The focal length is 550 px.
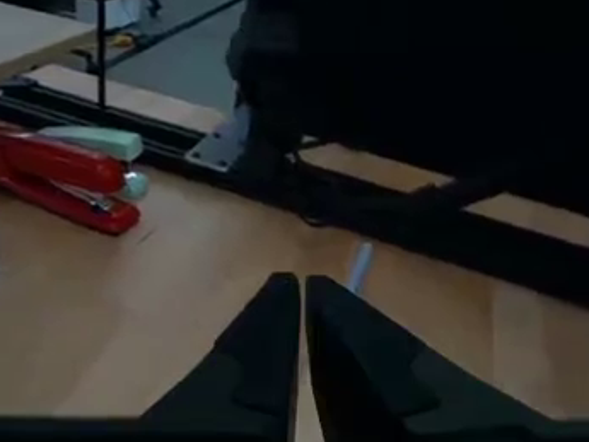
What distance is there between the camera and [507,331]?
47.5cm

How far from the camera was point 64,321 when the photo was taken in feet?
1.282

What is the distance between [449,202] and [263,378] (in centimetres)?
49.0

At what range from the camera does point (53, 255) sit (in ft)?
1.467

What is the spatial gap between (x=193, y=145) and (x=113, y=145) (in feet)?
0.473

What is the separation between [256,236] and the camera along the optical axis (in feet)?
1.721

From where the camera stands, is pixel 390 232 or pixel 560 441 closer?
pixel 560 441

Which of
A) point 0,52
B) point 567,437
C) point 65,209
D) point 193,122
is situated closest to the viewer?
point 567,437

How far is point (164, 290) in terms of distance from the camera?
1.440 ft

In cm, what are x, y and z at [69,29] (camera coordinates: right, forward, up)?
(-19.7, 46.2, 16.8)

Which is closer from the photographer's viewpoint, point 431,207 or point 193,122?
point 431,207

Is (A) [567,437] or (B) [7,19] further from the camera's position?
(B) [7,19]

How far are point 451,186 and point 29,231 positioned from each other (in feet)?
1.265

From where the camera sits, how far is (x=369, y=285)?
0.492 m

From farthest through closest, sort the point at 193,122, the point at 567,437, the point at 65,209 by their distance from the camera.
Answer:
the point at 193,122 → the point at 65,209 → the point at 567,437

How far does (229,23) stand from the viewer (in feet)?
12.274

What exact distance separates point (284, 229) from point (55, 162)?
221 millimetres

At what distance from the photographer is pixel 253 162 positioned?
589 millimetres

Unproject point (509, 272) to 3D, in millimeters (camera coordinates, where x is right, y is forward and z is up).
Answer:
(198, 531, -47)

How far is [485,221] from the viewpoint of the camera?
592 mm

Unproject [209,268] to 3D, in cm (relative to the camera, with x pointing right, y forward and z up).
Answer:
(-7.4, 47.2, -4.1)

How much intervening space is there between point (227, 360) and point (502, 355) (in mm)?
426

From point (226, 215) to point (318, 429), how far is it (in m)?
0.245
